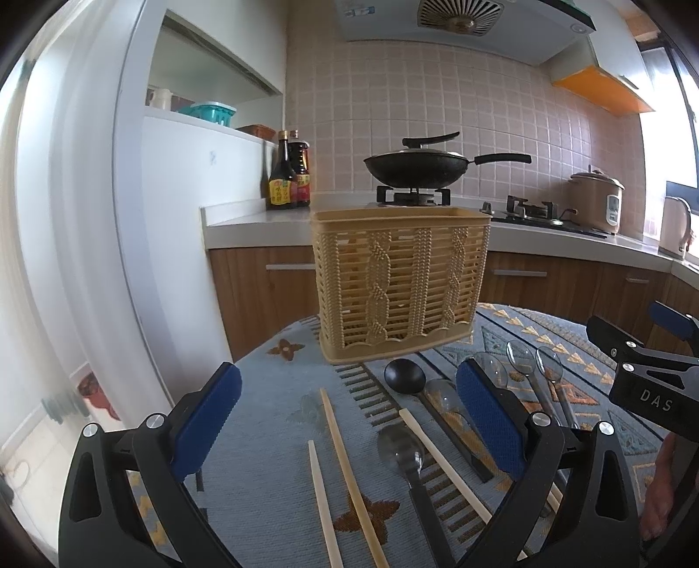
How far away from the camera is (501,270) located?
495 mm

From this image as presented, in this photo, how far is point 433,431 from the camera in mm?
181

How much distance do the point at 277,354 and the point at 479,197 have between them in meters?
1.022

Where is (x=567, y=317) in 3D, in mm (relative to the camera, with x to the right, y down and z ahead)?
(557, 70, 519)

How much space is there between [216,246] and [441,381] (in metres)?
0.515

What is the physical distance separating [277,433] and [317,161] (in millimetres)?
1019

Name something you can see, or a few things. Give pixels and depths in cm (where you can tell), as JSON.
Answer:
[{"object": "tan woven utensil basket", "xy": [400, 284], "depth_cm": 24.5}, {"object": "white wall", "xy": [88, 219]}, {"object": "black spoon", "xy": [404, 377], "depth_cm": 22.2}]

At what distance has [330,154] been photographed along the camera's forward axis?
97.0 cm

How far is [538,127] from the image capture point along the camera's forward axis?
80.0 cm

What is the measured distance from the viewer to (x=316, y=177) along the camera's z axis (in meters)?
1.009

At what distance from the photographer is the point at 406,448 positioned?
169 mm

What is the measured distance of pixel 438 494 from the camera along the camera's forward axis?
13.0cm

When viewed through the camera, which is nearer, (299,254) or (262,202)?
(299,254)

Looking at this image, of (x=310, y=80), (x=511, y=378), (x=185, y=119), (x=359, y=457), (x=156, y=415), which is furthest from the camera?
(x=310, y=80)

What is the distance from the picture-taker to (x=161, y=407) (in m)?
0.372

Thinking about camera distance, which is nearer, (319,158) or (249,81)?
(249,81)

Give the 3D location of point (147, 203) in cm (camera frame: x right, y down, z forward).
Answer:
(-33.9, -14.4, 33.9)

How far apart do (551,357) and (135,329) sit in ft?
1.939
